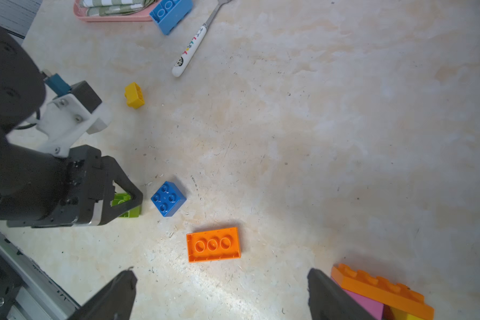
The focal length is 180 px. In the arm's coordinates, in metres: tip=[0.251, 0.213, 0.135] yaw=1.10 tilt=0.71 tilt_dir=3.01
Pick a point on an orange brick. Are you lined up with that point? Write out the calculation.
Orange brick: pixel (213, 244)
Going straight down, the gripper lands at: (251, 239)
Offset right in the picture: about -0.046 m
Offset up in the picture: about -0.007 m
Picture right, in the arm's axes = (cos(yaw), sin(yaw)) = (cos(1.10), sin(1.10)) = (0.454, 0.891)
Picture up, in the arm's axes = (-sin(yaw), cos(yaw)) = (-0.891, 0.454)
Move = offset right * picture right + offset up * picture up = -0.046 * (0.454, 0.891) + (-0.007) * (-0.891, 0.454) = (-0.015, -0.044) m
Goal = tip + move = (0.251, 0.213) + (-0.015, -0.044) = (0.236, 0.169) m
Length of the move = sqrt((-0.015)^2 + (-0.044)^2) = 0.046 m
Lined up (within 0.02 m)? 0.046 >= 0.02, so no
